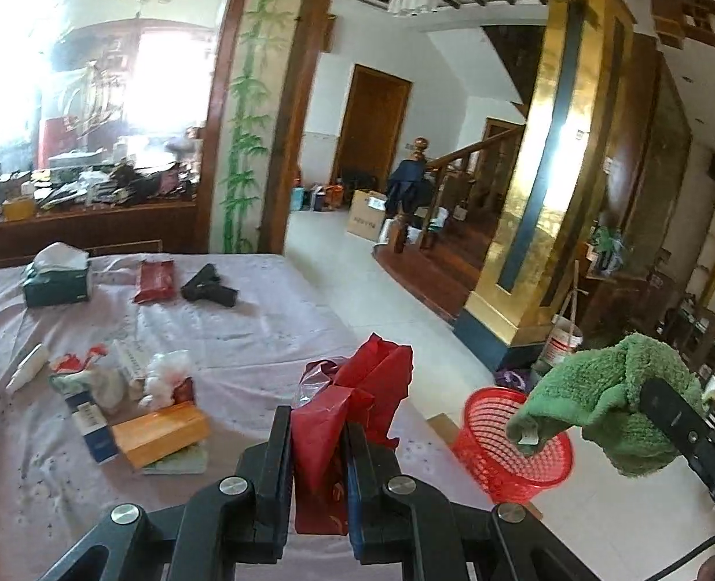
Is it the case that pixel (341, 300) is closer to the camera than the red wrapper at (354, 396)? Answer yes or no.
No.
